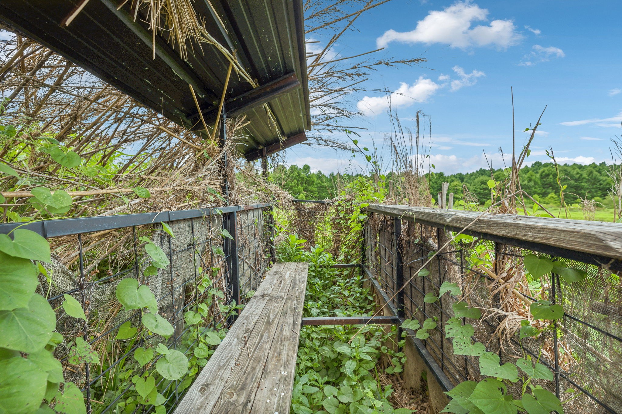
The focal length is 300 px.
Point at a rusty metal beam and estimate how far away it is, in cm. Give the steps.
Position in the image: (249, 99)
Endpoints: (193, 123), (297, 79)
Span in pixels = sqrt((297 - 193)^2 + (123 - 79)^2) = 113 px
Physical span: about 87.7 cm
Depth = focal length * physical span / span in pixels = 300 * 87.7 / 113 = 232.8 cm
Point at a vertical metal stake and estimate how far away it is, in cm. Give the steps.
Position in the image: (555, 344)
Endpoints: (551, 256), (558, 397)
Span in pixels = sqrt((558 - 551)^2 + (397 - 256)^2) = 141 px
Physical span: about 47.7 cm
Depth = focal length * physical span / span in pixels = 300 * 47.7 / 141 = 101.5 cm
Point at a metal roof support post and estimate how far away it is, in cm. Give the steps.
Position in the image: (224, 154)
Endpoints: (223, 103), (227, 203)
Span in pixels = sqrt((227 - 223)^2 + (203 - 103)^2) = 100 px
Physical span: about 78.9 cm
Depth = focal length * physical span / span in pixels = 300 * 78.9 / 100 = 236.7 cm
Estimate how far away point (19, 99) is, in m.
2.113
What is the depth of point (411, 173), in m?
2.720
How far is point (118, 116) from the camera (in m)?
2.393
